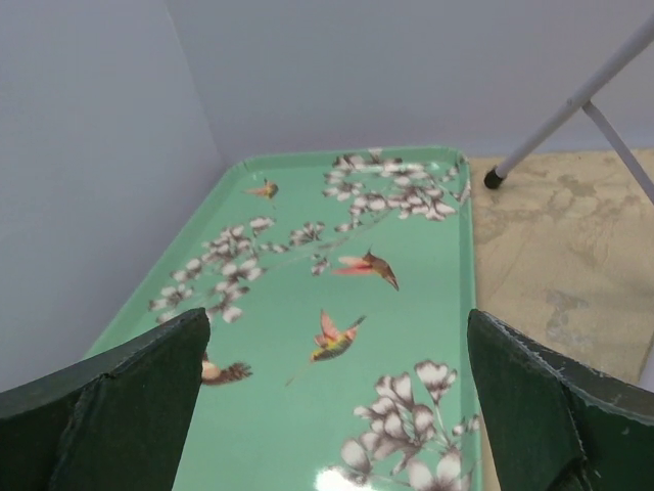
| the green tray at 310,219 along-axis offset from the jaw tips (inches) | 10.5 |
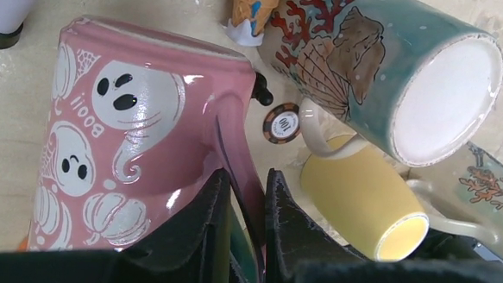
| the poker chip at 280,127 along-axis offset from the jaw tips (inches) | 4.9 |
